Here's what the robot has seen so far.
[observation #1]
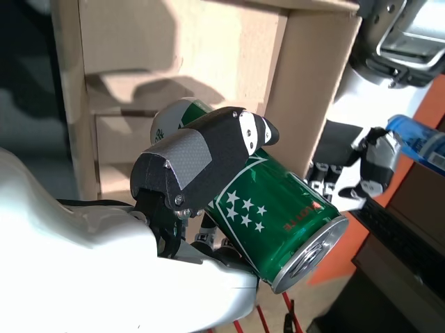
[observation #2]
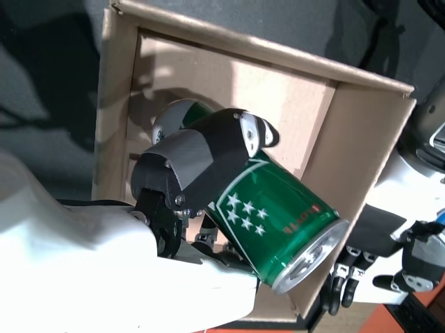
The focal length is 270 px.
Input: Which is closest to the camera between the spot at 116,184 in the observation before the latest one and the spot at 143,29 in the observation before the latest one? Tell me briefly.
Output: Closer: the spot at 143,29 in the observation before the latest one
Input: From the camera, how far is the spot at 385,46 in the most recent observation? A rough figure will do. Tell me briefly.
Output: 10 inches.
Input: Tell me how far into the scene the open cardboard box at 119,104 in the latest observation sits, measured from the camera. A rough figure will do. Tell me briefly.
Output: Around 7 inches.
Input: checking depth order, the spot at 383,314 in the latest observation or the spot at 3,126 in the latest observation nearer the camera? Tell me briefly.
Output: The nearer one is the spot at 3,126 in the latest observation.
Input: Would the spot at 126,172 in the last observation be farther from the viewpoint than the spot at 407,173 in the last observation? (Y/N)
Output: Y.
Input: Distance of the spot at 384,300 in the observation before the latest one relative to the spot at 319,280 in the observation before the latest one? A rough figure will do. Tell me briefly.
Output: It comes to 22 inches.
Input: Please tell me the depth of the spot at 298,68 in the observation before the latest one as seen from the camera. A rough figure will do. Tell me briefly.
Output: Roughly 10 inches.
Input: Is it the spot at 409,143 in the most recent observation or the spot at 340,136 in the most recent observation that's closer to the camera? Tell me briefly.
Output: The spot at 409,143 in the most recent observation sits closer.
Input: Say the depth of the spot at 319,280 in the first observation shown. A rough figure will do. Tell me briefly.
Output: I'd say 101 inches.
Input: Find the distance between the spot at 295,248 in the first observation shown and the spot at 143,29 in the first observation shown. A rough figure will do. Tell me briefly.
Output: About 8 inches, straight-line.
